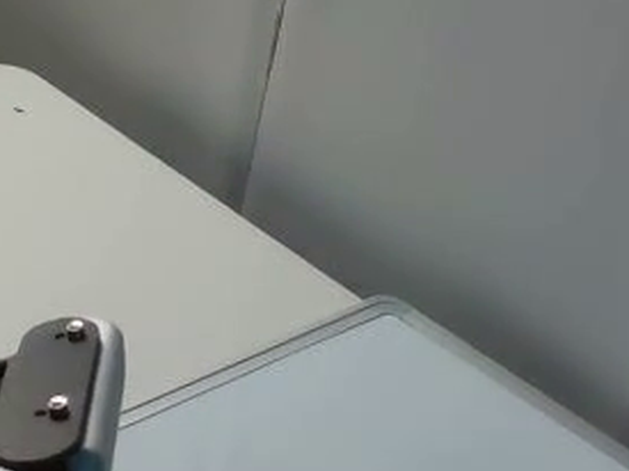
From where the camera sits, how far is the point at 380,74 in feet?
3.154

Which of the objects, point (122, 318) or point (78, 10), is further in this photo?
point (78, 10)

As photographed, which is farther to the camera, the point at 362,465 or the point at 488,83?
the point at 488,83

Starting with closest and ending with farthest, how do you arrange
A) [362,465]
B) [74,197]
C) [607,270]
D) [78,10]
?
[362,465] → [607,270] → [74,197] → [78,10]

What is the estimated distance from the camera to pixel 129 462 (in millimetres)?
747

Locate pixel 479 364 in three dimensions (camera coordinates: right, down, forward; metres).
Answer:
(0.106, 0.084, 0.906)

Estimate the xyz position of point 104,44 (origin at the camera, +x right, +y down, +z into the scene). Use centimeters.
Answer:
(-17.3, -15.6, 116.2)

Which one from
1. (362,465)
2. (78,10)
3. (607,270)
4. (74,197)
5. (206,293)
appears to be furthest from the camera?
(78,10)

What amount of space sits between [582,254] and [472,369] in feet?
0.323

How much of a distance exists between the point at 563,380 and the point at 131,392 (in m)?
0.286

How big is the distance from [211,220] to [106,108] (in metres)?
0.222

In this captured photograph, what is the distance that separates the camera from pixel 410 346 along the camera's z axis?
0.908 m

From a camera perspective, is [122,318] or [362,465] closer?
[362,465]

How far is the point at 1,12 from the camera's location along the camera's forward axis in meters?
1.249

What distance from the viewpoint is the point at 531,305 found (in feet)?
2.999

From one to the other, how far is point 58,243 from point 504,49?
0.315 metres

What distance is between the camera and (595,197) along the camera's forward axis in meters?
0.863

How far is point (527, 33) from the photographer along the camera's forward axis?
2.858 ft

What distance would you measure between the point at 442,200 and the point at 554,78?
0.400ft

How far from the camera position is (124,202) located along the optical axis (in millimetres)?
1005

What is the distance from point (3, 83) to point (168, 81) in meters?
0.135

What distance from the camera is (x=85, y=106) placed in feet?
3.943

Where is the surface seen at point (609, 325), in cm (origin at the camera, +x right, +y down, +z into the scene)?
(18.1, 5.7, 87.5)
